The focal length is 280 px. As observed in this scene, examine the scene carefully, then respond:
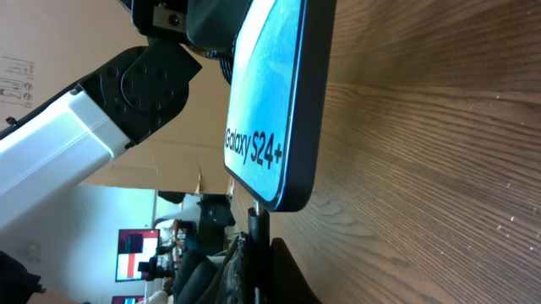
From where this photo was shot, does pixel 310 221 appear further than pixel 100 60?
No

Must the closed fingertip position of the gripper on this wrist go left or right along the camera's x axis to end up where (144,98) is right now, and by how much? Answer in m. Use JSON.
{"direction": "left", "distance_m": 0.088}

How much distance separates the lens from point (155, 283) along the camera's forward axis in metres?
2.107

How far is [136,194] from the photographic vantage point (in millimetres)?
3370

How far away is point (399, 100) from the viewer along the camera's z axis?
28.5 cm

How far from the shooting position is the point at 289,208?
62 mm

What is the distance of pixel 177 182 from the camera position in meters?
0.797

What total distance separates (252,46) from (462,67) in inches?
8.40

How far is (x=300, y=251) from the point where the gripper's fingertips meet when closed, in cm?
37.4

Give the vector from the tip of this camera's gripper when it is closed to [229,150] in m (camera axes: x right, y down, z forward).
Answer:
(-0.017, -0.035, 0.025)

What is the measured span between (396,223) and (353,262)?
0.273ft

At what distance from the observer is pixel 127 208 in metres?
3.340

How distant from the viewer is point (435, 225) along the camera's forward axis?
0.768 ft

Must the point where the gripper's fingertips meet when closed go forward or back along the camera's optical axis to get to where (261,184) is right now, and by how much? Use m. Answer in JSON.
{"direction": "back", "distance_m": 0.022}

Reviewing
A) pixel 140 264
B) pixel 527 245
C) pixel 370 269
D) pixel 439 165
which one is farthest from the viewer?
pixel 140 264

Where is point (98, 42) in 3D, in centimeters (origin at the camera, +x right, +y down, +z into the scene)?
(-41.2, -26.2, 66.0)

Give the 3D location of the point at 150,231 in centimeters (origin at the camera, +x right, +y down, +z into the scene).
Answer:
(-107.8, 74.1, 249.0)

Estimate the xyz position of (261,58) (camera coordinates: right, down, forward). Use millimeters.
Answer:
(-2, -28, 84)

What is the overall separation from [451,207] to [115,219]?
3761 mm

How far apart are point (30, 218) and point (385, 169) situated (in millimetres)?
316

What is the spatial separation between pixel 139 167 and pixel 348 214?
60.7 centimetres

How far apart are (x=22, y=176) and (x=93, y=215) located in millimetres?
3683

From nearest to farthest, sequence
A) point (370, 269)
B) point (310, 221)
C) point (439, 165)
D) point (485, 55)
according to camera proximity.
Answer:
1. point (485, 55)
2. point (439, 165)
3. point (370, 269)
4. point (310, 221)

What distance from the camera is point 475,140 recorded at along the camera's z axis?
0.211 meters

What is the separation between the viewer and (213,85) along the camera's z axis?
77.3 centimetres

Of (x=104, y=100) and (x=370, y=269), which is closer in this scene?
(x=104, y=100)

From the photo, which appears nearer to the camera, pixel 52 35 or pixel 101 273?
pixel 52 35
